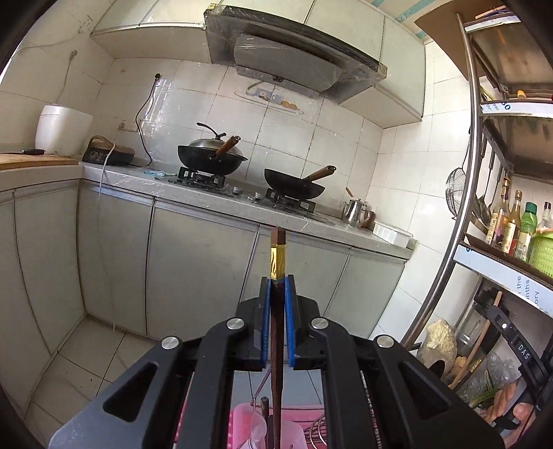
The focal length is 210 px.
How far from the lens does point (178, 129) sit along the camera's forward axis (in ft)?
3.518

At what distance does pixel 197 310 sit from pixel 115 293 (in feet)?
1.275

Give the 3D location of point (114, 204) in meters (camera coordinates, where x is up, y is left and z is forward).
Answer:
(0.084, 0.597, 0.612)

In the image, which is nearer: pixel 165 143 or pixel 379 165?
pixel 165 143

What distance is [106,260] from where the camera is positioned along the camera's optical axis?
652 mm

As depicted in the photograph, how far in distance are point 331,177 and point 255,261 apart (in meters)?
0.838

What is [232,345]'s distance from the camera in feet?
0.231

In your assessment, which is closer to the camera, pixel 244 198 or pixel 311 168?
pixel 244 198

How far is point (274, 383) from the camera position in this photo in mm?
119

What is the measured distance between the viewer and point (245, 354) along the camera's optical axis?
67 mm

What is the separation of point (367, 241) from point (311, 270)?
0.267 metres

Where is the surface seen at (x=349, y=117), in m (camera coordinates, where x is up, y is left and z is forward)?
(0.750, -0.497, 1.251)

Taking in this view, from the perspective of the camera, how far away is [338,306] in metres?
0.905

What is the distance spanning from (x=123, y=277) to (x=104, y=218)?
248 mm

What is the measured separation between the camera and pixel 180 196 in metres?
0.656

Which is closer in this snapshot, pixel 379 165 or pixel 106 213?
pixel 106 213

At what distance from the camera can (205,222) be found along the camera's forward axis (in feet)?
2.306

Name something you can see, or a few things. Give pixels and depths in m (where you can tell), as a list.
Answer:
- pink rack [242,425]
- dark wooden chopstick [277,345]: 0.116 m
